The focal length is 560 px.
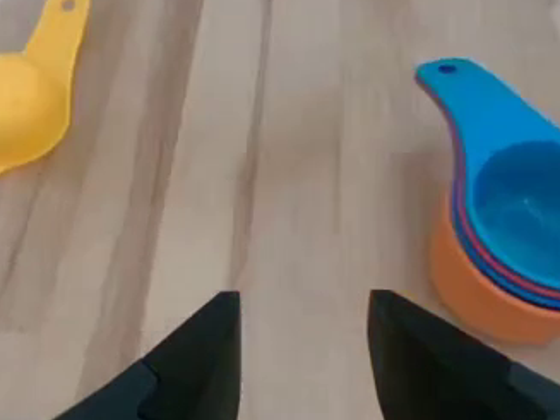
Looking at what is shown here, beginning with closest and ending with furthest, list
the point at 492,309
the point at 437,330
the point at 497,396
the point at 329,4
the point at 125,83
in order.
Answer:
the point at 497,396 → the point at 437,330 → the point at 492,309 → the point at 125,83 → the point at 329,4

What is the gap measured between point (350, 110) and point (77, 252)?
0.559 feet

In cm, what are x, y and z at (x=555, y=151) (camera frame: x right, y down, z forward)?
(11.8, -2.5, 24.5)

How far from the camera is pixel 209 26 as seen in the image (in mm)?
358

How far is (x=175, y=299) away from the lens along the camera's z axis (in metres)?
0.263

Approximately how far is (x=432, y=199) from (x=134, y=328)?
16.5cm

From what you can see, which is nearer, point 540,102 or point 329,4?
point 540,102

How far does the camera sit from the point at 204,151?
30.7cm

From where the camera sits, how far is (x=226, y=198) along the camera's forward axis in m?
0.293

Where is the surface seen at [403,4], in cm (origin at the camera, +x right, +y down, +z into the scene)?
(8.0, -13.5, 37.2)

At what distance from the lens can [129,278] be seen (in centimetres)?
26.8

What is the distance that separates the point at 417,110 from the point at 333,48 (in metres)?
0.067

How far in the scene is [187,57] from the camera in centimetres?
34.3

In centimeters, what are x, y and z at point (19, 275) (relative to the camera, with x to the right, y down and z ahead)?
(-12.9, 3.2, 26.7)

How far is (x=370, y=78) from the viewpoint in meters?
0.338

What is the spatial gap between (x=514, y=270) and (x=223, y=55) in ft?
0.708

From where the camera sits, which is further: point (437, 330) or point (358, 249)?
point (358, 249)

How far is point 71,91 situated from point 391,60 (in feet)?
0.641

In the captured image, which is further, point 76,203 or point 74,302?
point 76,203

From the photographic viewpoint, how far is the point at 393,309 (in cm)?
9.6

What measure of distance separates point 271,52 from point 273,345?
7.30 inches

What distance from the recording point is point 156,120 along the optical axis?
1.042 ft

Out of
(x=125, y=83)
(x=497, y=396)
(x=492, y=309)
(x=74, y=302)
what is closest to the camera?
(x=497, y=396)
